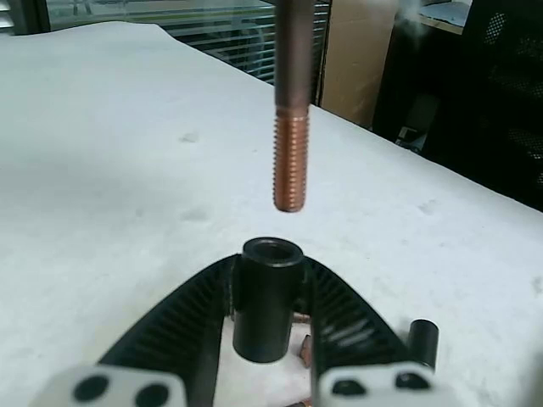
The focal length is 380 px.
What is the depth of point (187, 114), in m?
0.42
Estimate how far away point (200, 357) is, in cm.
8.7
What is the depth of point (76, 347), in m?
0.20
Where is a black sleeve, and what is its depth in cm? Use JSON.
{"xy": [267, 298], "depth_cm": 12.2}
